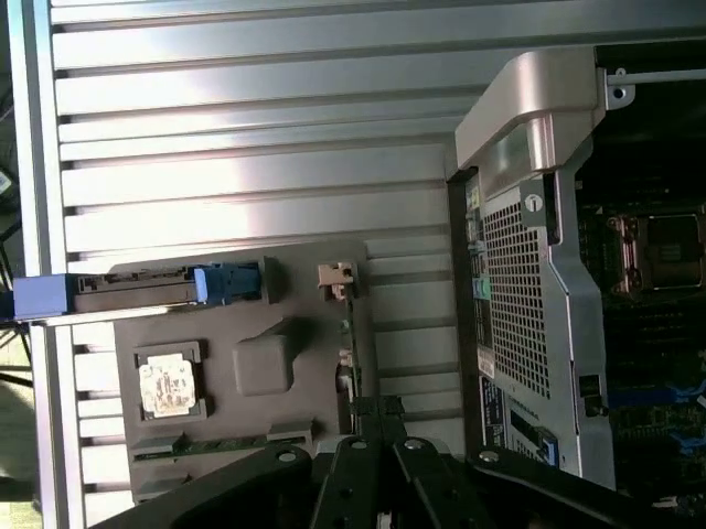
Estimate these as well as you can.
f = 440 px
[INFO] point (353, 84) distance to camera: 374mm
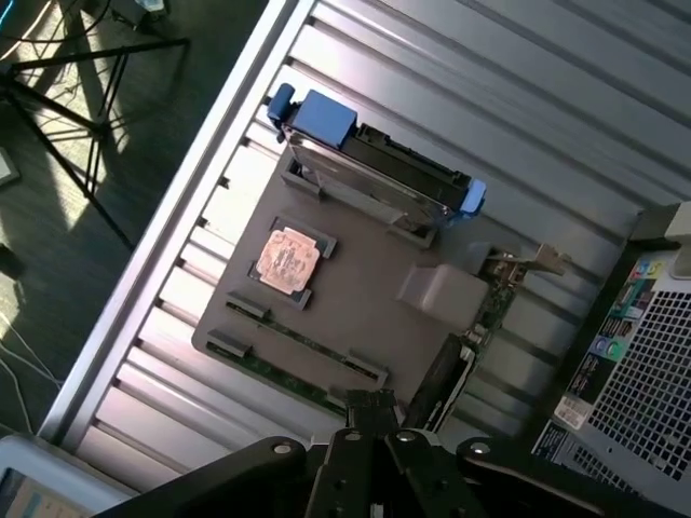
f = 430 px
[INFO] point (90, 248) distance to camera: 1219mm
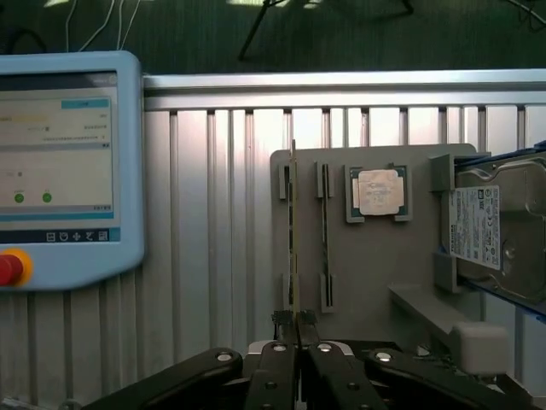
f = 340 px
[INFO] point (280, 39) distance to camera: 1181mm
